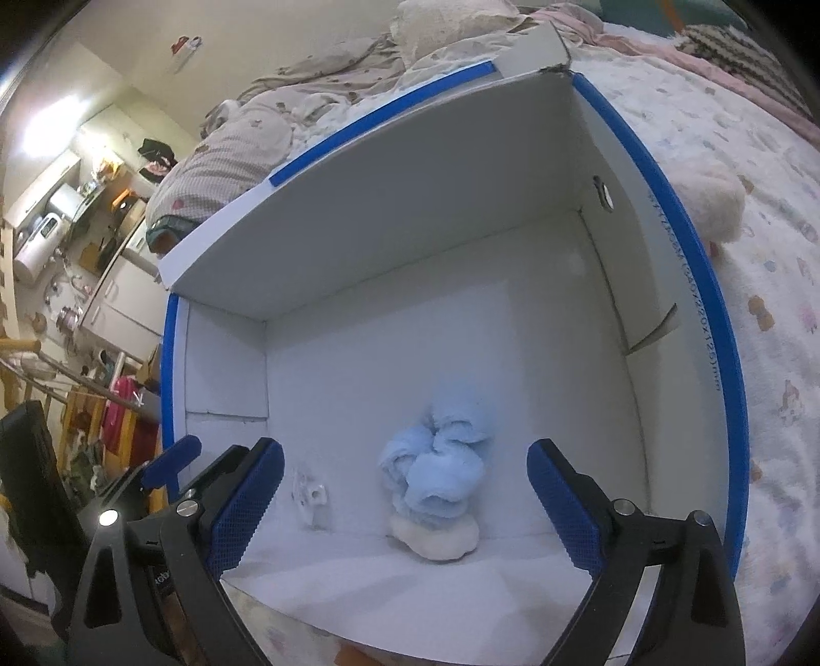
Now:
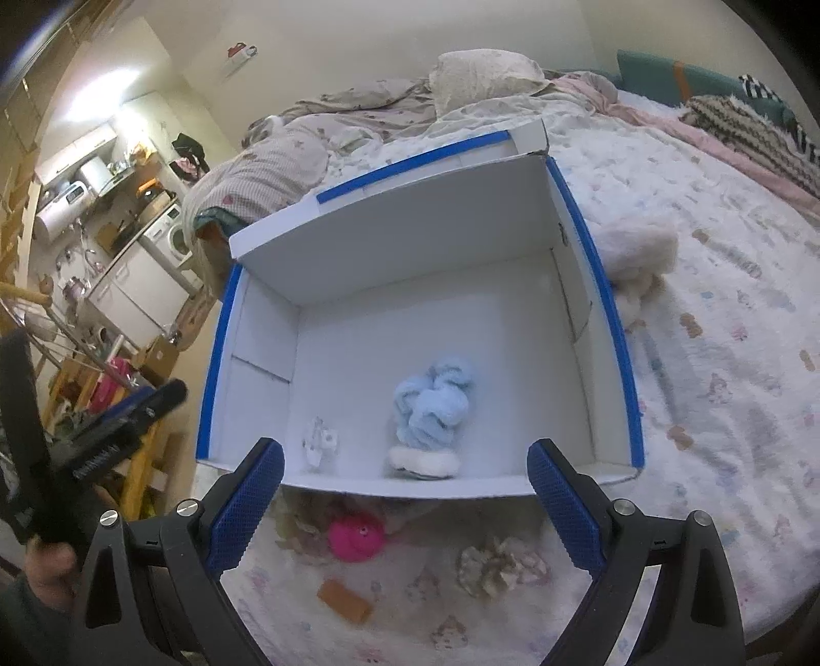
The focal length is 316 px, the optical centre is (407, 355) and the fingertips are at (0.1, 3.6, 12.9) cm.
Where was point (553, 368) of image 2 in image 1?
[598, 392]
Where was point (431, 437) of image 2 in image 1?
[438, 516]
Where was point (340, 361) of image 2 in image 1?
[316, 393]
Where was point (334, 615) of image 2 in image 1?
out of view
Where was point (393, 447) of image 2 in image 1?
[392, 515]
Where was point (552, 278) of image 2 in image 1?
[585, 253]
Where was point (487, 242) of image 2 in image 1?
[490, 206]
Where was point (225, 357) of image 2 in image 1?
[178, 417]
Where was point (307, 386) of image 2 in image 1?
[285, 425]
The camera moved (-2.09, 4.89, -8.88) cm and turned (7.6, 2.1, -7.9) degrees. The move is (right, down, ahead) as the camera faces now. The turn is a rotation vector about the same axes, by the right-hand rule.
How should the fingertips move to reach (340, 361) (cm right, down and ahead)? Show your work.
In image 1: (316, 393)
Lens distortion: small
Corrected for the turn = (316, 393) rotated by (-7.6, -2.1, 7.9) degrees = (294, 423)
Shift in y = 423 − 361 = 62 px
Pixels from centre = 423 − 355 = 68 px
Depth = (focal length × move down − pixels from centre × move ahead) / shift = (316 × 4.89 − 68 × (-8.88)) / 62 = (1545.24 − (-603.84)) / 62 = 2149.08 / 62 = 34.7 cm
Right of the camera ≈ -7.6 cm
Down from the camera ≈ 0.7 cm
From the fingertips = (right, down, depth) − fingertips = (-7.6, 0.7, 34.7) − (0.1, 3.6, 12.9) = (-7.7, -2.9, 21.8) cm
Between the fingers? no
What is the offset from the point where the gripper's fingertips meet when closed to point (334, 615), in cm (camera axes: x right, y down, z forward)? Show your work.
In image 1: out of view, so can't triangulate
Depth by eye ≈ 20.3 cm
Right of the camera ≈ -6.5 cm
Down from the camera ≈ 23.0 cm
From the fingertips = (right, down, depth) − fingertips = (-6.5, 23.0, 20.3) − (0.1, 3.6, 12.9) = (-6.6, 19.4, 7.4) cm
Between the fingers? no
